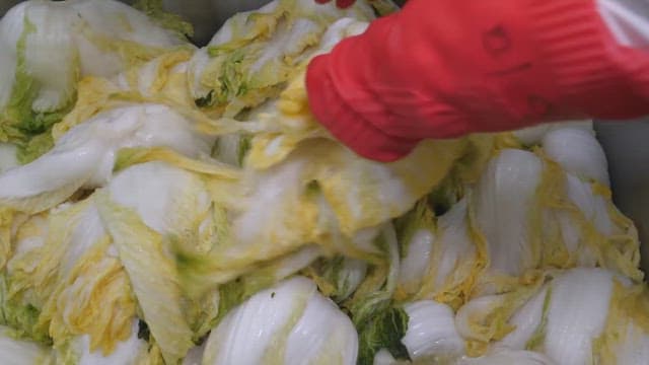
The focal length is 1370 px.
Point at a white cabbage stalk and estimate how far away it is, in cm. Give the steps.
Position in the image: (508, 209)
Endpoints: (506, 273), (511, 149)
Span in the image = sqrt((511 - 506)**2 + (273 - 149)**2) = 124 px
Real span ~ 12.0 cm
Distance = focal length * real span / span in the image = 1370 * 12.0 / 124 = 132.6 cm
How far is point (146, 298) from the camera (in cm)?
127.5
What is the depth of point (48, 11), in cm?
149.1
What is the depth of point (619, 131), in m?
1.463
